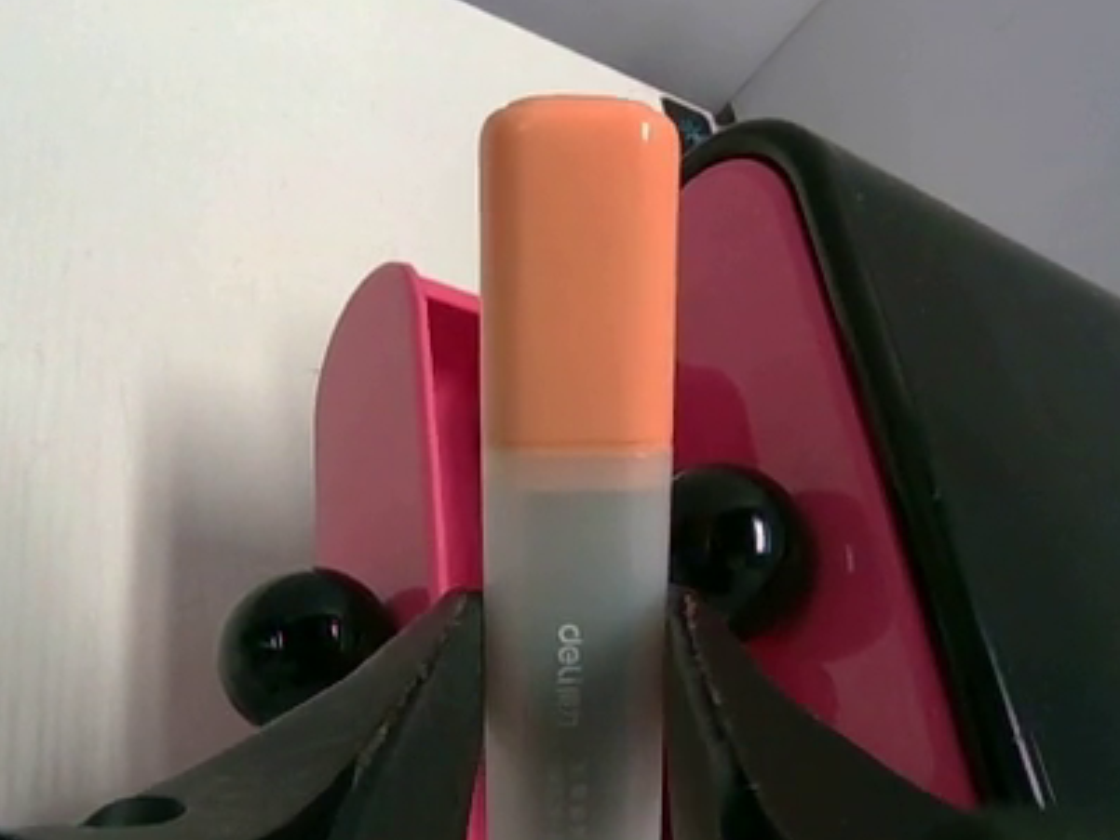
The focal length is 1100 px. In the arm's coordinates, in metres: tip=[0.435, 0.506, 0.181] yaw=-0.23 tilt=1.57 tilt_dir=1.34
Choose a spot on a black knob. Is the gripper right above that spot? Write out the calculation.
Black knob: pixel (303, 632)
Going straight down, the gripper lands at: (571, 618)
Gap right in the picture ~ -0.017 m
Gap up in the picture ~ 0.017 m
Picture right, in the arm's axes = (cos(yaw), sin(yaw)) = (cos(-0.23), sin(-0.23)) = (0.974, -0.228)
Picture up, in the arm's axes = (-sin(yaw), cos(yaw)) = (0.228, 0.974)
Move = gap right * picture right + gap up * picture up = -0.017 * (0.974, -0.228) + 0.017 * (0.228, 0.974) = (-0.013, 0.020) m
Target = tip + move = (0.435, 0.506) + (-0.013, 0.020) = (0.422, 0.526) m
Length of the move = sqrt((-0.013)**2 + 0.020**2) = 0.024 m
Lined up (within 0.02 m)? 0.024 >= 0.02, so no
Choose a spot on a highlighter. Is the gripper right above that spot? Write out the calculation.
Highlighter: pixel (576, 171)
Going straight down, the gripper lands at: (571, 618)
Gap right in the picture ~ -0.031 m
Gap up in the picture ~ 0.026 m
Picture right, in the arm's axes = (cos(yaw), sin(yaw)) = (cos(-0.23), sin(-0.23)) = (0.974, -0.228)
Picture up, in the arm's axes = (-sin(yaw), cos(yaw)) = (0.228, 0.974)
Move = gap right * picture right + gap up * picture up = -0.031 * (0.974, -0.228) + 0.026 * (0.228, 0.974) = (-0.024, 0.032) m
Target = tip + move = (0.435, 0.506) + (-0.024, 0.032) = (0.411, 0.538) m
Length of the move = sqrt((-0.024)**2 + 0.032**2) = 0.040 m
Lined up (within 0.02 m)? 0.040 >= 0.02, so no
